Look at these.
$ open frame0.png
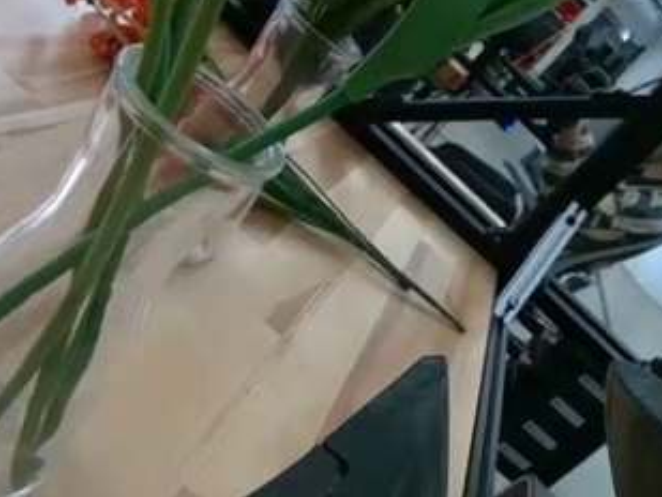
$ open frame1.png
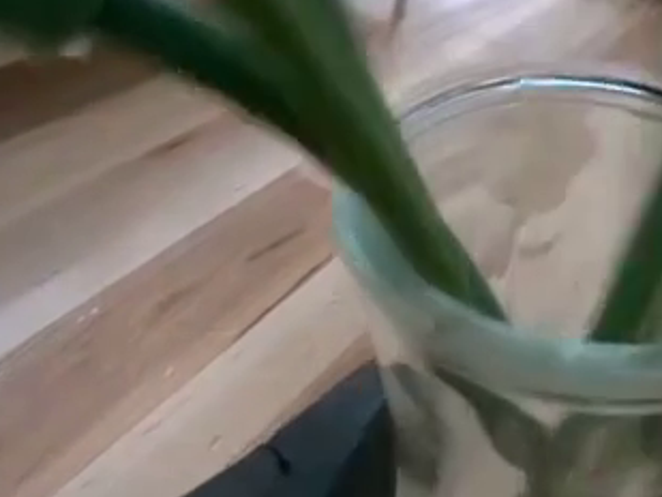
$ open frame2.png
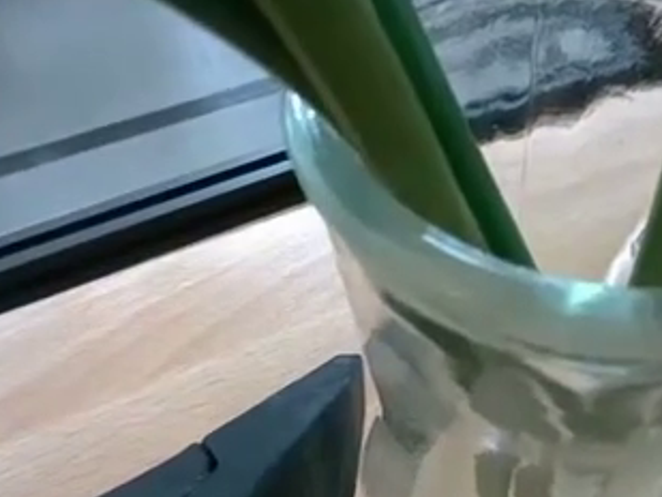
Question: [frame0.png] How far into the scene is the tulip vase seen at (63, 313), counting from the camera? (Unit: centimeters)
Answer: 20.6 cm.

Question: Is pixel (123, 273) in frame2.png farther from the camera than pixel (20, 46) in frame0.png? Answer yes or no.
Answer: No.

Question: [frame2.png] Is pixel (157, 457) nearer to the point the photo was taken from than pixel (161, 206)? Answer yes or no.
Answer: Yes.

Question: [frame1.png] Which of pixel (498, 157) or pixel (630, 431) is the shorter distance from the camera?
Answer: Pixel (630, 431).

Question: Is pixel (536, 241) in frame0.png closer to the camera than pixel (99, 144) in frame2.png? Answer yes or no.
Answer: Yes.

